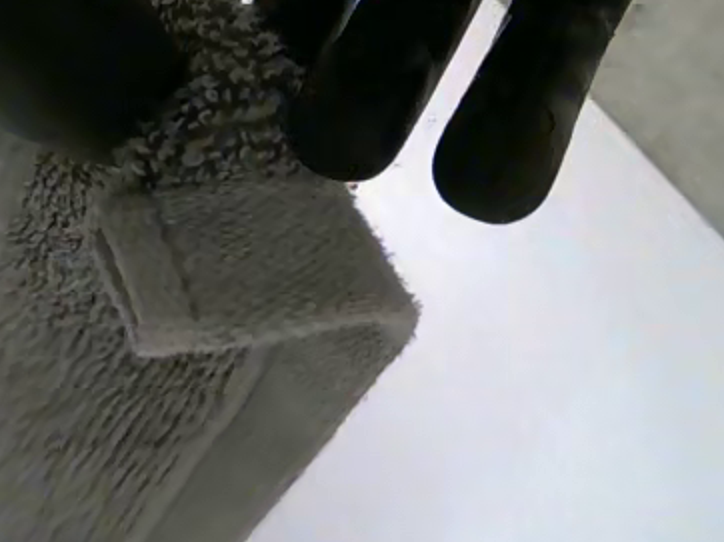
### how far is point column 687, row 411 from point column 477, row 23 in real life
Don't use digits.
thirty-four centimetres

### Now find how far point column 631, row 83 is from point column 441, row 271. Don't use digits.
thirty-four centimetres

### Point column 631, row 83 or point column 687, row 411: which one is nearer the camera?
point column 687, row 411

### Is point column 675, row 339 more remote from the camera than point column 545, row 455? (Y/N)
Y

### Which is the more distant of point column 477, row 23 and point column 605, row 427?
point column 477, row 23

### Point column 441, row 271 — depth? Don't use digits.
forty-six centimetres

